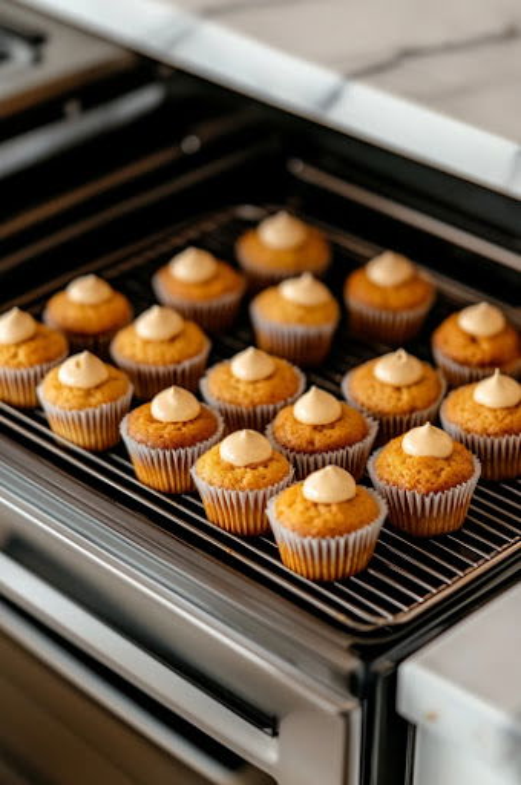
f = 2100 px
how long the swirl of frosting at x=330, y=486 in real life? Roughly 0.03 meters.
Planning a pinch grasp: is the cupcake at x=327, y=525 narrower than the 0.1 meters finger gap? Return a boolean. True
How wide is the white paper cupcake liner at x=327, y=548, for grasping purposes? Roughly 0.06 meters.
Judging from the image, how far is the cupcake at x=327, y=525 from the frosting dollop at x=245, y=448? Roughly 0.08 meters.
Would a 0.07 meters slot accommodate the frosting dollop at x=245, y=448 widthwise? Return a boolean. True
